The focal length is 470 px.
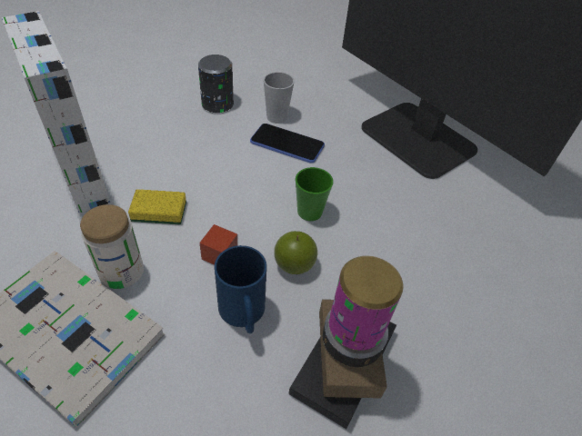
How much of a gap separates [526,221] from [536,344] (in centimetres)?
26.8

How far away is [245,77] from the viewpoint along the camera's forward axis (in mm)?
1186

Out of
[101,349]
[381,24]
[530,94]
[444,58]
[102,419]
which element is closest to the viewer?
[102,419]

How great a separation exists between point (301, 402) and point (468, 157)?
25.33 inches

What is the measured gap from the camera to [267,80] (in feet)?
3.38

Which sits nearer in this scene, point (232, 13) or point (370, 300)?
point (370, 300)

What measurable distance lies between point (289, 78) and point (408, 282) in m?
0.51

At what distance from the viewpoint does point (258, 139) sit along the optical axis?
101.6 centimetres

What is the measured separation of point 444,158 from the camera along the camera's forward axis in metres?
1.01

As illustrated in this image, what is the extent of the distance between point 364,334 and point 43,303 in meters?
0.48

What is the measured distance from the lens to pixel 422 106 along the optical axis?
1018 millimetres

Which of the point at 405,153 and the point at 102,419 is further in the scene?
the point at 405,153

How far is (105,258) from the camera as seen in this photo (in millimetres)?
689

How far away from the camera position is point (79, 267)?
779mm

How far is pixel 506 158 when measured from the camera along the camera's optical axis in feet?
3.40

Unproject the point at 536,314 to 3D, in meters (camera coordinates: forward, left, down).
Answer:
(0.778, -0.400, 0.157)

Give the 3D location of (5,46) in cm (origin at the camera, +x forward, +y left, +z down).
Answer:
(121.4, 74.4, -44.6)
